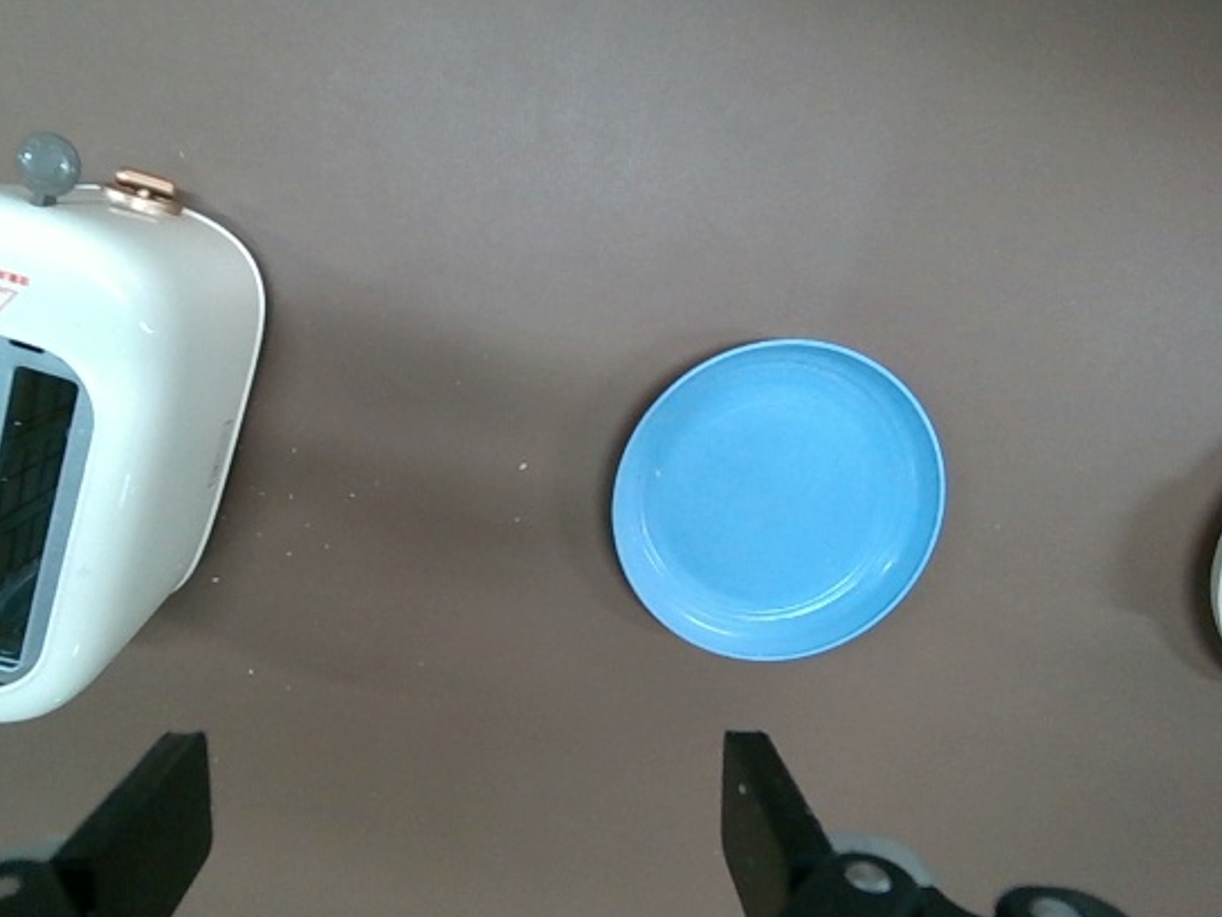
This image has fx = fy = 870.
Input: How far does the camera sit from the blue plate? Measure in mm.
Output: Approximately 530 mm.
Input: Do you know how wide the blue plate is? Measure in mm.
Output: 197 mm or so.
